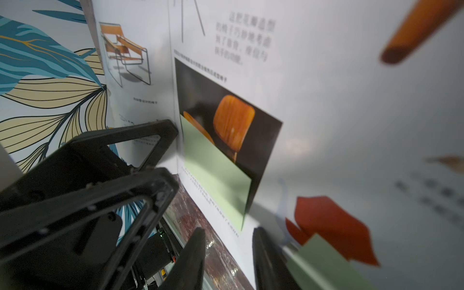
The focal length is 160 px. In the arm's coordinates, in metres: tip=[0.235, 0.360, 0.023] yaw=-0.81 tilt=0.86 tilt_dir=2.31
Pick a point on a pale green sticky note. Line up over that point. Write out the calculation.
Pale green sticky note: at (218, 174)
Spot straight below the gripper: (244, 222)
Error right in the picture ≈ -0.025 m
Error up in the picture ≈ 0.021 m
Picture right, in the arm's axes = (cos(yaw), sin(yaw)) = (cos(-0.81), sin(-0.81)) = (0.689, -0.724)
Picture up, in the arm's axes = (-sin(yaw), cos(yaw)) = (0.724, 0.689)
Move = error right * picture right + error up * picture up = -0.025 * (0.689, -0.724) + 0.021 * (0.724, 0.689) = (-0.002, 0.033) m
Goal = tip + move = (0.235, 0.360) + (-0.002, 0.033) = (0.233, 0.393) m
Length of the move = sqrt((-0.002)^2 + 0.033^2) = 0.033 m
Lined up to begin with (within 0.02 m)? 0.033 >= 0.02, so no
